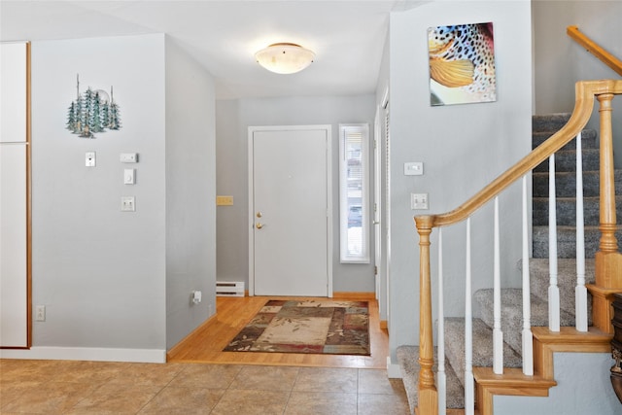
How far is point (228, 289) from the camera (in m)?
5.105
